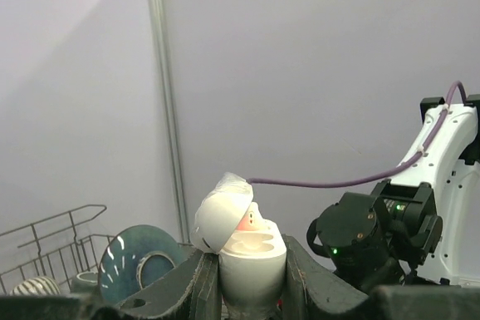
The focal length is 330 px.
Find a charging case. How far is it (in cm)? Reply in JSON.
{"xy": [231, 228], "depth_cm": 12.2}
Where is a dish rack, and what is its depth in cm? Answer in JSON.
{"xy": [56, 247], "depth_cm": 72.3}
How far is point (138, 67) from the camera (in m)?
0.906
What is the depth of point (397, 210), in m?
0.353
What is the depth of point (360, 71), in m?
0.752
